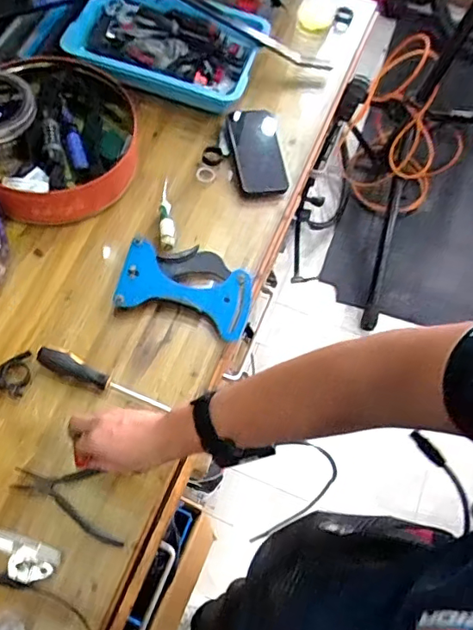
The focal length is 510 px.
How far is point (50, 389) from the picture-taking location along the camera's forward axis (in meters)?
0.662

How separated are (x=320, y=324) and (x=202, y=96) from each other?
0.978 metres

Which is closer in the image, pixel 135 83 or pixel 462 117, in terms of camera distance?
pixel 135 83

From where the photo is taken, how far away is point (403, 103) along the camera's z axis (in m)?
2.066

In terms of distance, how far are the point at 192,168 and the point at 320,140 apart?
273 millimetres

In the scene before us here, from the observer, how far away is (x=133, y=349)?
2.393ft

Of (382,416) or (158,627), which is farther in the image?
(158,627)

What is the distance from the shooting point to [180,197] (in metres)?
0.878

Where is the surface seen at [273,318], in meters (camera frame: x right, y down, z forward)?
(0.104, 0.035, 1.789)

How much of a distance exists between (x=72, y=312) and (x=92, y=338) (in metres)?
0.050

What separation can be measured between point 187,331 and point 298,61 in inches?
23.67

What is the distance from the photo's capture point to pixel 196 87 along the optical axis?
99.2 centimetres

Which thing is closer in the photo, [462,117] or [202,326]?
[202,326]

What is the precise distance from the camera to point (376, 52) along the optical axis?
2.706m

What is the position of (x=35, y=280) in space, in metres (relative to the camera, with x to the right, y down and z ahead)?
(-0.305, -0.047, 0.753)

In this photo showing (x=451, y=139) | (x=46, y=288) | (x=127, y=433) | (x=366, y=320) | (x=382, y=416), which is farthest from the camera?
(x=451, y=139)

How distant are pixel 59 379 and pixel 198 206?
0.376 metres

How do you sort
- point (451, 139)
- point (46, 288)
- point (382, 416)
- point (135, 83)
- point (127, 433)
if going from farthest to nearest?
1. point (451, 139)
2. point (135, 83)
3. point (46, 288)
4. point (127, 433)
5. point (382, 416)

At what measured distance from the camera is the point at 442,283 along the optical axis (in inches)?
84.26

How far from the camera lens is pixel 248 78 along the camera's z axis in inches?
40.78

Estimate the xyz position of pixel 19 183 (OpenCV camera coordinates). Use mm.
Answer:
(-344, -195, 810)

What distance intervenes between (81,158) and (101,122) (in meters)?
0.094

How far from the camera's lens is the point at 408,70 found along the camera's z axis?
1954 millimetres
